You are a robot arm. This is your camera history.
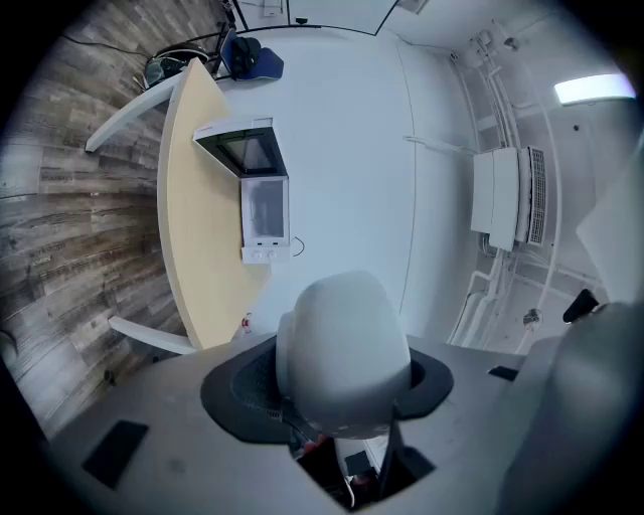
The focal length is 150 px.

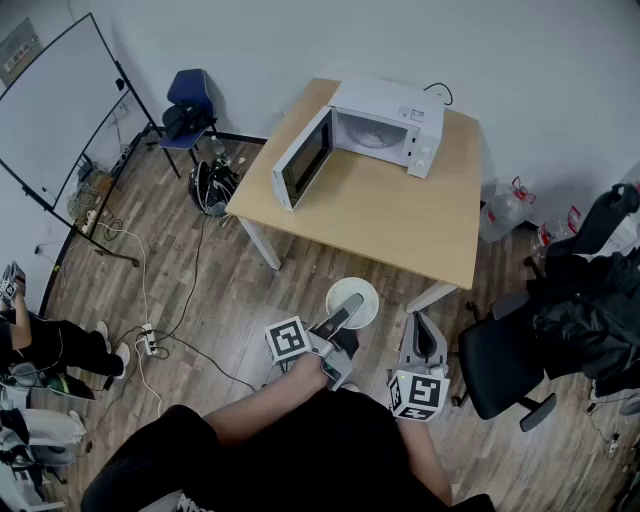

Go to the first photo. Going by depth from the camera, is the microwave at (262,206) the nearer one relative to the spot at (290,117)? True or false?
True.
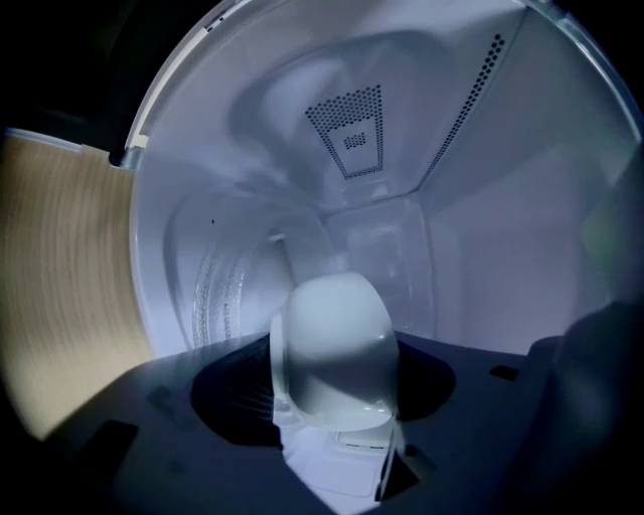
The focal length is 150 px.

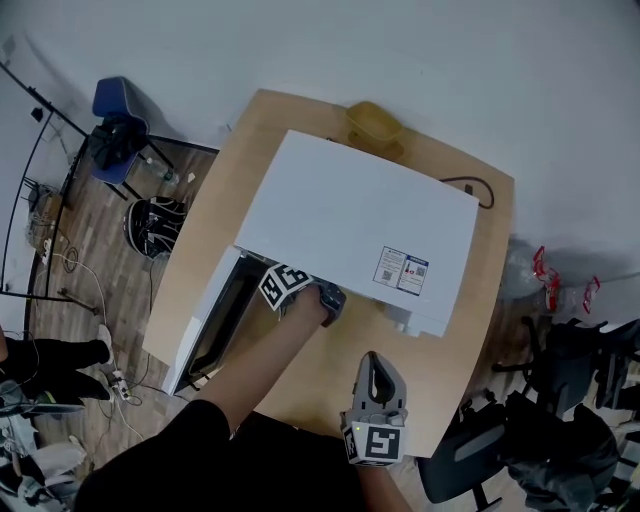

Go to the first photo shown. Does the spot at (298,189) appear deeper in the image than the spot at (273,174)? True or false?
True.
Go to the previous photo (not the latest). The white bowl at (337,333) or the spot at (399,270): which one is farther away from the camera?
The spot at (399,270).
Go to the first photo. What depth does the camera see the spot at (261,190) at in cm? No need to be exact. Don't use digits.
Sixty-four centimetres.
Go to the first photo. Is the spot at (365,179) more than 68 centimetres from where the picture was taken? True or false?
True.
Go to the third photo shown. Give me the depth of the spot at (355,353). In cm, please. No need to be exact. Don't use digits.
Seven centimetres.
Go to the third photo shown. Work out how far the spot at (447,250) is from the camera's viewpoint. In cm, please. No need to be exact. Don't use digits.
Eighteen centimetres.
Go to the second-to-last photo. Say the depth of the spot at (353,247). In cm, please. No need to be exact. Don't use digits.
Twenty-eight centimetres.
